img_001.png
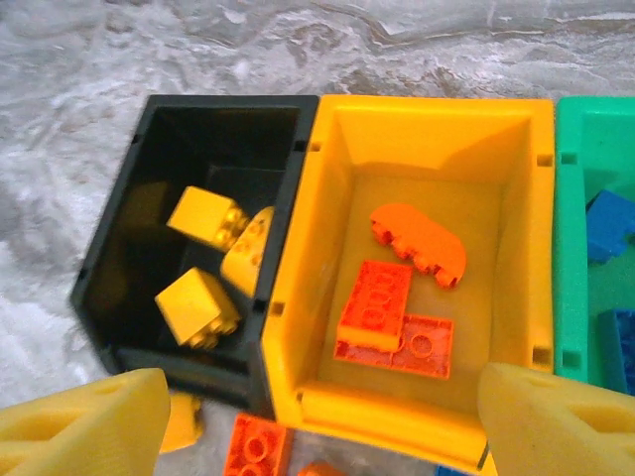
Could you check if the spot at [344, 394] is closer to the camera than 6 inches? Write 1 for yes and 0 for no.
0

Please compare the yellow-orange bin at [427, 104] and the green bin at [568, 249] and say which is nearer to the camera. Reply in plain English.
Checking the yellow-orange bin at [427, 104] against the green bin at [568, 249], the one with less depth is the green bin.

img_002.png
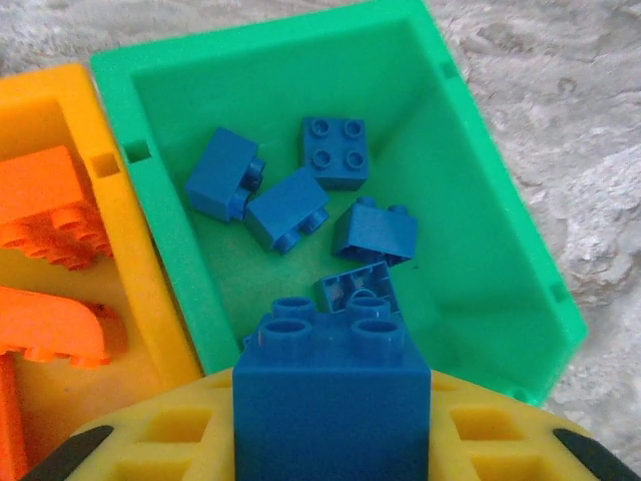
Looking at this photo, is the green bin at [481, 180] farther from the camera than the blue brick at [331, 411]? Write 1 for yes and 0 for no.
1

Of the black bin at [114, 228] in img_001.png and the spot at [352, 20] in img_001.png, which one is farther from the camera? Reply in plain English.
Looking at the spot at [352, 20] in img_001.png and the black bin at [114, 228] in img_001.png, the one further back is the spot at [352, 20] in img_001.png.

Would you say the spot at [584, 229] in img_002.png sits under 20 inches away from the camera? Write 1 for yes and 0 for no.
1

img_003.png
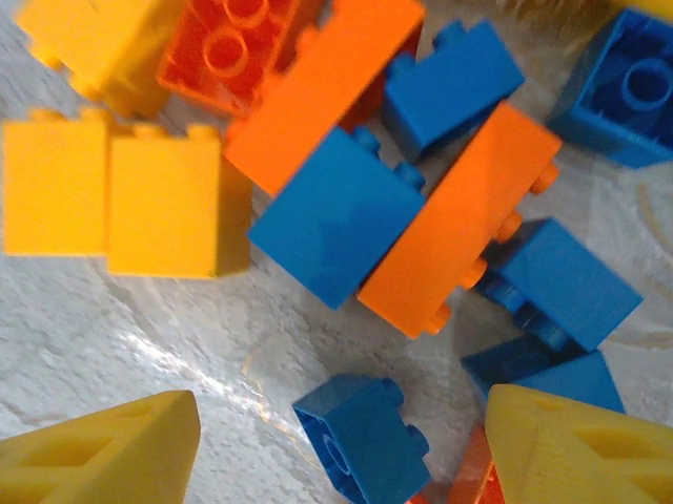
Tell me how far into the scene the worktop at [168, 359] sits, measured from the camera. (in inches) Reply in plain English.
The camera sees the worktop at [168, 359] at a depth of 5.7 inches.

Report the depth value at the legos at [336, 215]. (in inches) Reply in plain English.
The depth at the legos at [336, 215] is 4.3 inches.

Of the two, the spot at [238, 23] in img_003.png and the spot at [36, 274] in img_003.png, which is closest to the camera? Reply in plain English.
Between the spot at [238, 23] in img_003.png and the spot at [36, 274] in img_003.png, the lens is nearest to the spot at [238, 23] in img_003.png.

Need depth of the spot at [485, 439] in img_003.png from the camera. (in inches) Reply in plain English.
From where the picture was taken, the spot at [485, 439] in img_003.png is about 5.0 inches away.

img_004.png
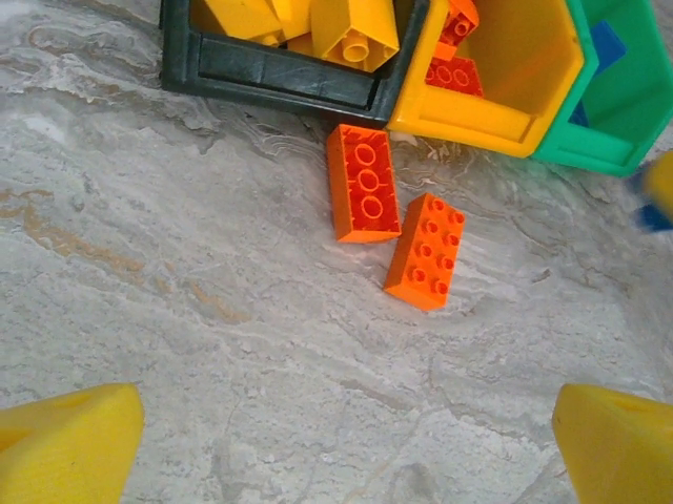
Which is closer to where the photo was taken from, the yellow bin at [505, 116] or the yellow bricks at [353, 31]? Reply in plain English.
Comparing how far the yellow bin at [505, 116] and the yellow bricks at [353, 31] are from the camera, the nearer is the yellow bricks.

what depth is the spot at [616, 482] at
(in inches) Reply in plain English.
The distance between the lens and the spot at [616, 482] is 2.9 inches.

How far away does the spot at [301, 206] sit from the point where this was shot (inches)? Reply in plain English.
The depth of the spot at [301, 206] is 9.1 inches.

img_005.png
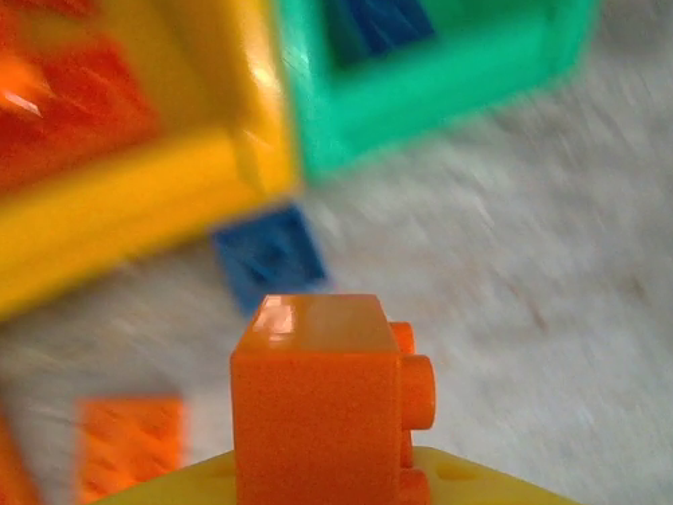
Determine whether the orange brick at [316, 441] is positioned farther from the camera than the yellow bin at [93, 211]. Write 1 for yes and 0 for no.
0

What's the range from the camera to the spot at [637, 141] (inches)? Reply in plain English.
The depth at the spot at [637, 141] is 9.7 inches.

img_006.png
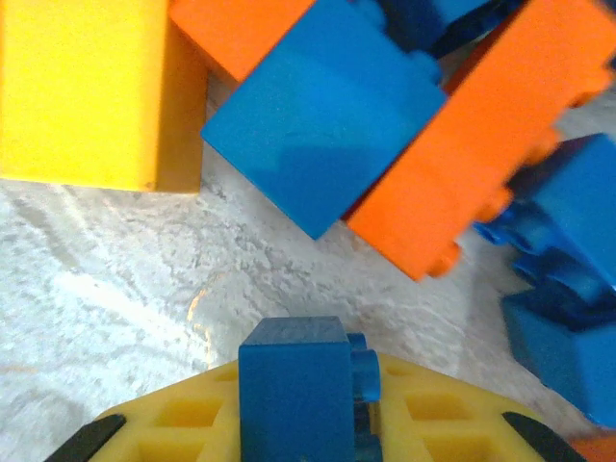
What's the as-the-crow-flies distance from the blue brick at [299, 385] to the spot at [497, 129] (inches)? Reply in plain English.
The distance from the blue brick at [299, 385] to the spot at [497, 129] is 2.4 inches.

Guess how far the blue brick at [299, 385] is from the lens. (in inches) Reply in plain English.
By my estimate, the blue brick at [299, 385] is 2.5 inches from the camera.

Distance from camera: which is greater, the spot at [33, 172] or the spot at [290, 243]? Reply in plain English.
Of the spot at [33, 172] and the spot at [290, 243], the one sitting further away is the spot at [290, 243].

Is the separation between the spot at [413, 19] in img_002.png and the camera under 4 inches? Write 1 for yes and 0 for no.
0

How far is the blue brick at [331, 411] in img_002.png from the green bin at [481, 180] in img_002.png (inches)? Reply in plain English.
The blue brick at [331, 411] in img_002.png and the green bin at [481, 180] in img_002.png are 4.3 inches apart.

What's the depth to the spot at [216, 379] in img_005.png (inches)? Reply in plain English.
From the lens, the spot at [216, 379] in img_005.png is about 7.3 inches away.

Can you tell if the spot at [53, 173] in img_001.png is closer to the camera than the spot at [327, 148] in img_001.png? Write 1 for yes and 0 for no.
0

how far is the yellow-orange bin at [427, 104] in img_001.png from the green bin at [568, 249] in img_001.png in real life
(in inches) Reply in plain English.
Taking depth into account, the green bin at [568, 249] in img_001.png and the yellow-orange bin at [427, 104] in img_001.png are 3.9 inches apart.

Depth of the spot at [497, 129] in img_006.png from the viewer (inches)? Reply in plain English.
The spot at [497, 129] in img_006.png appears at a camera distance of 2.9 inches.

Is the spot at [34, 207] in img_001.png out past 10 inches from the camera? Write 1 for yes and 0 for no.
1

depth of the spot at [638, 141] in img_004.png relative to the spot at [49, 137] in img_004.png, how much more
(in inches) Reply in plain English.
Along the optical axis, the spot at [638, 141] in img_004.png is offset behind the spot at [49, 137] in img_004.png by 5.8 inches.

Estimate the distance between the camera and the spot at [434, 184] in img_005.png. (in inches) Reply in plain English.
Along the camera's viewing axis, the spot at [434, 184] in img_005.png is 8.7 inches out.

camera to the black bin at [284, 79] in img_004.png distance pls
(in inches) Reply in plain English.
The distance between the lens and the black bin at [284, 79] in img_004.png is 8.0 inches.

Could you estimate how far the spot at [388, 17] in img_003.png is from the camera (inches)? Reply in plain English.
The camera is separated from the spot at [388, 17] in img_003.png by 4.2 inches.

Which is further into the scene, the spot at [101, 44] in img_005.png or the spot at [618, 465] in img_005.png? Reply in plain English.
Comparing how far the spot at [101, 44] in img_005.png and the spot at [618, 465] in img_005.png are from the camera, the farther is the spot at [618, 465] in img_005.png.

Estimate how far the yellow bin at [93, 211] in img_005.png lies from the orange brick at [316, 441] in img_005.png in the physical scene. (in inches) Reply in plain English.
The estimated distance from the yellow bin at [93, 211] in img_005.png to the orange brick at [316, 441] in img_005.png is 4.5 inches.

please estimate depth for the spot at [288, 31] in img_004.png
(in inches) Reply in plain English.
The spot at [288, 31] in img_004.png lies at roughly 8.6 inches from the camera.

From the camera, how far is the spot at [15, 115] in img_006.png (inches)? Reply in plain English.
Measured from the camera, the spot at [15, 115] in img_006.png is 2.8 inches away.

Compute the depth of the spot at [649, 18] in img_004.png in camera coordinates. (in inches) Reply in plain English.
By my estimate, the spot at [649, 18] in img_004.png is 12.9 inches from the camera.

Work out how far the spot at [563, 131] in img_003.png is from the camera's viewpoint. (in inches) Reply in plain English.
Relative to the camera, the spot at [563, 131] in img_003.png sits at a depth of 4.9 inches.

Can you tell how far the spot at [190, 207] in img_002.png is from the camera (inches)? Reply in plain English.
The depth at the spot at [190, 207] in img_002.png is 7.3 inches.

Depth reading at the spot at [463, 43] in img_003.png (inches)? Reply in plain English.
Seen from the camera, the spot at [463, 43] in img_003.png lies at a depth of 4.1 inches.

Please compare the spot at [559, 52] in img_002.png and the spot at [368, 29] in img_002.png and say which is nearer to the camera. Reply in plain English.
Between the spot at [559, 52] in img_002.png and the spot at [368, 29] in img_002.png, the lens is nearest to the spot at [368, 29] in img_002.png.

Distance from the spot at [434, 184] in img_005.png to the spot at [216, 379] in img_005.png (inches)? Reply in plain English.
The spot at [216, 379] in img_005.png and the spot at [434, 184] in img_005.png are 4.6 inches apart.

